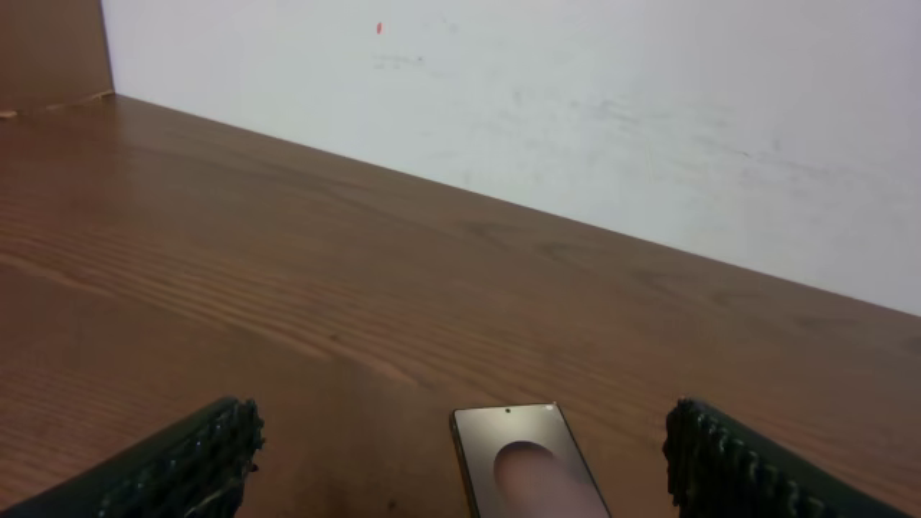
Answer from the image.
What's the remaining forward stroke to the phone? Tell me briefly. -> 0.117 metres from the fingertips.
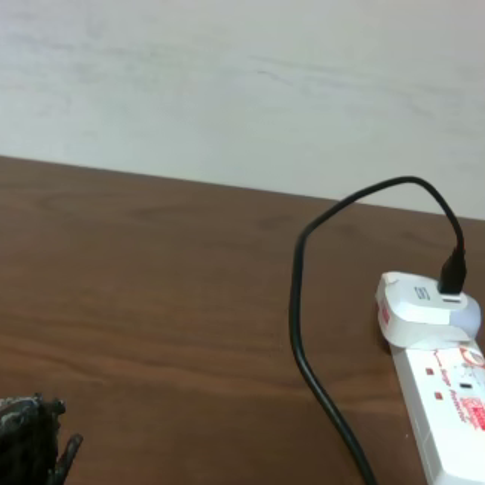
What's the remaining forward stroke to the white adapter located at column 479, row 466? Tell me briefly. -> 0.122 metres from the fingertips.
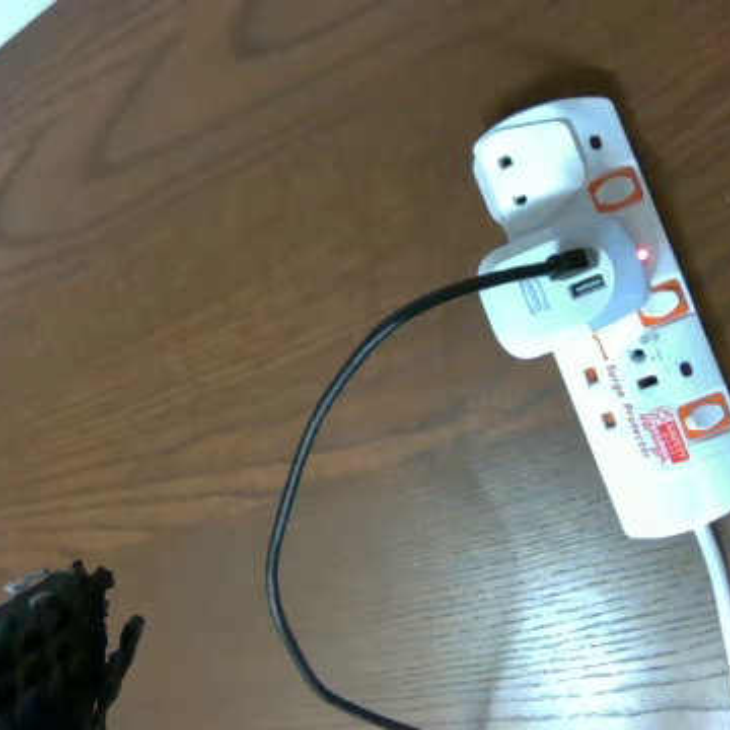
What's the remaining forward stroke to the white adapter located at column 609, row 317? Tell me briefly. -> 0.185 metres from the fingertips.
